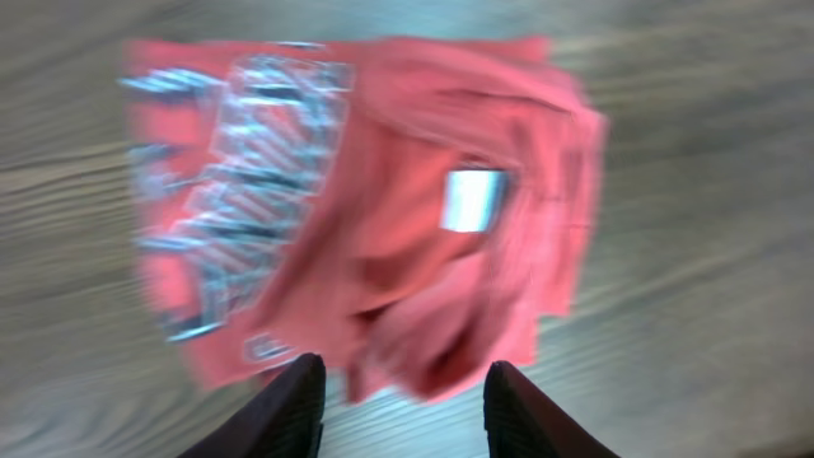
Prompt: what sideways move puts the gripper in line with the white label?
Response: Centering the tool tip on the white label calls for a sideways translation of 3.1 centimeters right.

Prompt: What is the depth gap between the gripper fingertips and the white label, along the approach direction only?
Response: The gripper's remaining advance to be level with the white label is 11.5 centimeters.

